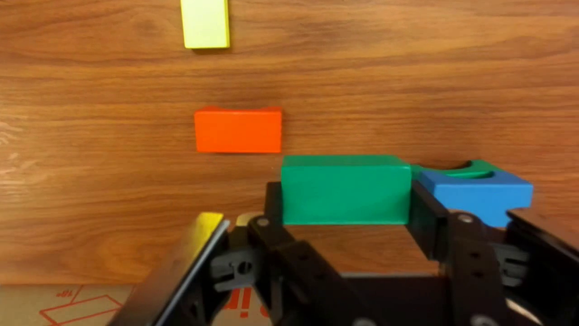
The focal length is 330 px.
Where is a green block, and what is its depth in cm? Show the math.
Pixel: (342, 189)
Edges: (282, 189), (410, 189)
Size in the image = 410 − 282 = 128 px
True size ≈ 6.0 cm
Depth = focal length × true size ÷ size in the image = 330 × 6.0 ÷ 128 = 15.5 cm
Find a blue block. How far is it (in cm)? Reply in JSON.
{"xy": [485, 196], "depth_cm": 20.9}
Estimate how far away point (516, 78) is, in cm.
24.6
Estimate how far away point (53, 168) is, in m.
0.281
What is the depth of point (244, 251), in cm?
11.4
